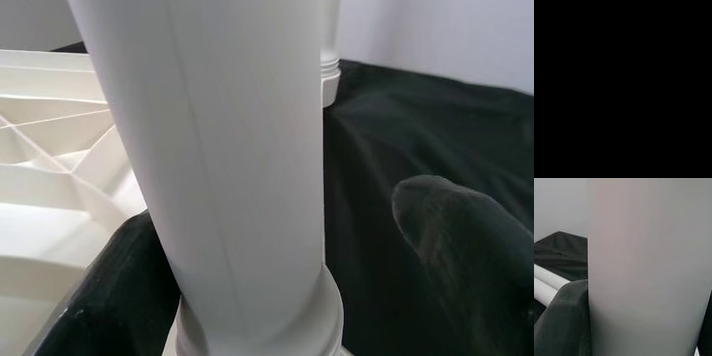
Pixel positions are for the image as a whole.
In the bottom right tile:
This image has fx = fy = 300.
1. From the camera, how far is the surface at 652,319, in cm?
7.1 centimeters.
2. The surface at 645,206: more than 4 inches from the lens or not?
No.
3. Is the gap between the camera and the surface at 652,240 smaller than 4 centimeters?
No.
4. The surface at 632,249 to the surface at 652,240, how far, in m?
0.005 meters.
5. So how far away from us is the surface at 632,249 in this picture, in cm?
6.4 centimeters.
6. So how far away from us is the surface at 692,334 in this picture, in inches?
3.1 inches.
